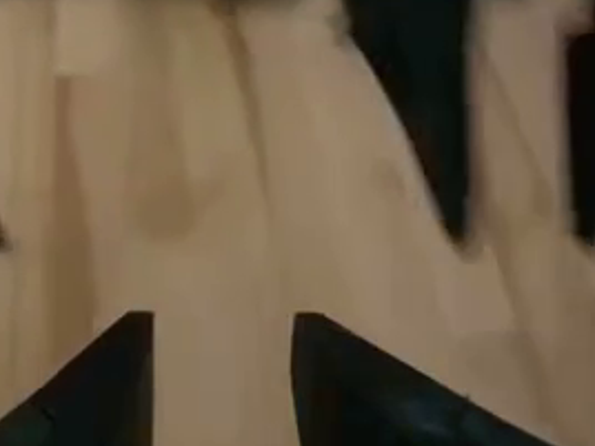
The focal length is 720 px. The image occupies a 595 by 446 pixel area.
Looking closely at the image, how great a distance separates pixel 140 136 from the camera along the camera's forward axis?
1.620 ft

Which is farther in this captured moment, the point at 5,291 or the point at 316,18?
the point at 316,18

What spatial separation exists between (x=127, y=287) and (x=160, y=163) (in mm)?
98

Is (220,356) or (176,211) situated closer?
(220,356)

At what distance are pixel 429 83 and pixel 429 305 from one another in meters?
0.260

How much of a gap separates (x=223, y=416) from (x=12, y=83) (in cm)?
29.6

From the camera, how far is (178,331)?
41.6cm

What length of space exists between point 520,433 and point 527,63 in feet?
1.734

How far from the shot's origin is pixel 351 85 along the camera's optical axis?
0.537 m

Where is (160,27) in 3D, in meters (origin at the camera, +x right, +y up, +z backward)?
(-0.107, 0.153, -0.553)

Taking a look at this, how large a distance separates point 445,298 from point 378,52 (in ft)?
0.847

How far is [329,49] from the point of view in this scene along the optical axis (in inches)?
21.84

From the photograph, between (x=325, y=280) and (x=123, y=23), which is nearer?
(x=325, y=280)

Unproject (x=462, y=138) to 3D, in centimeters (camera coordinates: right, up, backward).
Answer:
(4.4, 2.3, -20.7)

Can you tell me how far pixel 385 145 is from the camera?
1.670ft

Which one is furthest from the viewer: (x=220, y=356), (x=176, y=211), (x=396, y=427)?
(x=176, y=211)

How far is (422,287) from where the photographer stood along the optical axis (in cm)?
45.0

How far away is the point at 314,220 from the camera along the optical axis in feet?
1.537

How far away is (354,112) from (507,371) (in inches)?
7.98

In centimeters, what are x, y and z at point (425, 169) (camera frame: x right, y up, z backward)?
(3.5, 1.5, -21.3)

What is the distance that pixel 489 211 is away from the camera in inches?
19.12

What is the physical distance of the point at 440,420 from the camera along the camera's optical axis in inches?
2.96

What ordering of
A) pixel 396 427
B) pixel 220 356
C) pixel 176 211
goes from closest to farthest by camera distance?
pixel 396 427 < pixel 220 356 < pixel 176 211
